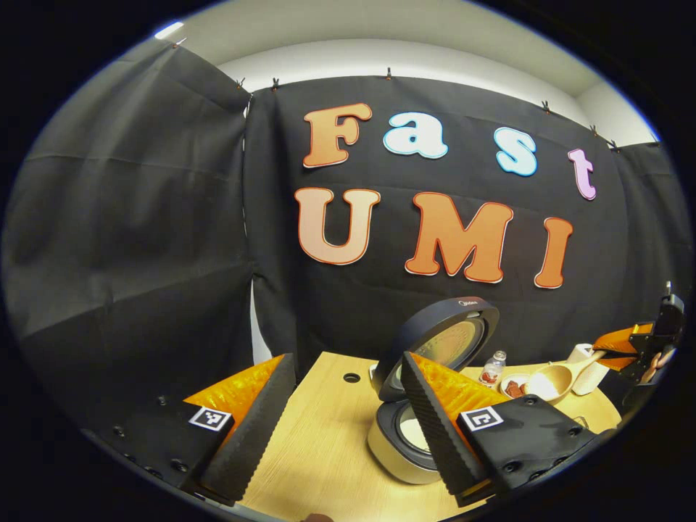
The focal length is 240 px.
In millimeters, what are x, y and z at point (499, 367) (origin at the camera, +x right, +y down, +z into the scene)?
(440, 344, 497)

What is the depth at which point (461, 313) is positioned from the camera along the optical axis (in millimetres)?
293

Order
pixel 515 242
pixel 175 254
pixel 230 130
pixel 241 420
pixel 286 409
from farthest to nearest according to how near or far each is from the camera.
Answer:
pixel 230 130
pixel 515 242
pixel 175 254
pixel 286 409
pixel 241 420

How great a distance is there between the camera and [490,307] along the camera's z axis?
0.32 m

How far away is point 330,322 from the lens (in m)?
0.97

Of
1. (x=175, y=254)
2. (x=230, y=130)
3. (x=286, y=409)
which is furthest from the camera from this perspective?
(x=230, y=130)

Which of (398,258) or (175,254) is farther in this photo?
(398,258)

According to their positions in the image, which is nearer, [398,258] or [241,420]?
[241,420]

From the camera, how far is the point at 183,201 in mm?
595

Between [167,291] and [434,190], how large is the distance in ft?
3.09

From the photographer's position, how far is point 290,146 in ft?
2.79

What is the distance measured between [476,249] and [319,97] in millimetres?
967

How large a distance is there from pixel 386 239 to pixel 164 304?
30.18 inches

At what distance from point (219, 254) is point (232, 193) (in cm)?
30.3

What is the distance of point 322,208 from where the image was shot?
0.86 metres

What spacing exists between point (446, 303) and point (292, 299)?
0.85m

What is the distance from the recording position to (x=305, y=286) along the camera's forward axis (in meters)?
0.98

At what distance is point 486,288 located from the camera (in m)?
0.74

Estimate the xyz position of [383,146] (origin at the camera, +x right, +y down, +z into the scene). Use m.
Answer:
(0.134, -0.481, 0.759)

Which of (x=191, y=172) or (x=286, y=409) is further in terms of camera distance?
(x=191, y=172)

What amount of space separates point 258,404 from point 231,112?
1168 millimetres

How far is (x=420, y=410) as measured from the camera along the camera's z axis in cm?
9.6

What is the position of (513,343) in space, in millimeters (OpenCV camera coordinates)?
(688, 381, 723)
